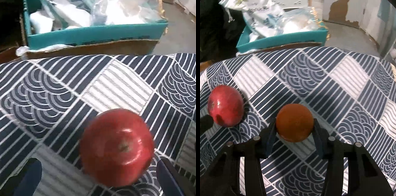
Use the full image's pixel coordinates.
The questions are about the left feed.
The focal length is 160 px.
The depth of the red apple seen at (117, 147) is 12.4 cm.
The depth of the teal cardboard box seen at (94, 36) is 31.5 cm.
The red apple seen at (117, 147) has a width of 6.5 cm.
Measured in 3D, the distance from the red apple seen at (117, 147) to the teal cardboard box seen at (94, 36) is 27.1 cm.
